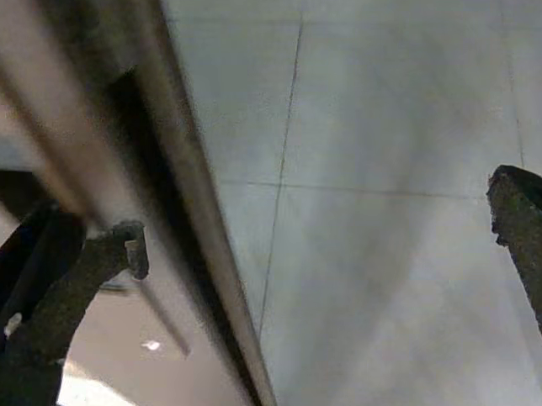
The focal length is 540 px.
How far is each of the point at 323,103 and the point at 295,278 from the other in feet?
1.759

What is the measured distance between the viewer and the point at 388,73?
1609mm

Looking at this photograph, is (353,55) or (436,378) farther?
(353,55)

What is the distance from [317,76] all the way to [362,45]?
17.4cm

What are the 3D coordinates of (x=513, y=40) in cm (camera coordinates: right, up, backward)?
(71.1, 47.7, -162.2)

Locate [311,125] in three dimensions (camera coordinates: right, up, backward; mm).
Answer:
(113, 219, -1548)

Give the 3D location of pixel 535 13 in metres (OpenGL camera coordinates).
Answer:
(0.792, 0.568, -1.658)

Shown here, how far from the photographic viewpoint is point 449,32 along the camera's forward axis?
1658 millimetres

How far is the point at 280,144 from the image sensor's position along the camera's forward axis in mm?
1529

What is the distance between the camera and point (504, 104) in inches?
60.11

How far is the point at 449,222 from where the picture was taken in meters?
1.382

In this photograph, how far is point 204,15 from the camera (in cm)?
177.9

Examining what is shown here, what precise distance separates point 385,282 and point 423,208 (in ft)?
0.741

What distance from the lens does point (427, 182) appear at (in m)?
1.436

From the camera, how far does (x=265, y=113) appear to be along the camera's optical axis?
1.580m

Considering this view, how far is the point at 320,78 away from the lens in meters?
1.625

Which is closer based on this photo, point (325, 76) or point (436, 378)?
point (436, 378)

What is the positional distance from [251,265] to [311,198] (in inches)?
9.62

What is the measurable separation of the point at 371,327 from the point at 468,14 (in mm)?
1026

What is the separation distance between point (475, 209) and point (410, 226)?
167mm

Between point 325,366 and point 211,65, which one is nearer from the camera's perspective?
point 325,366
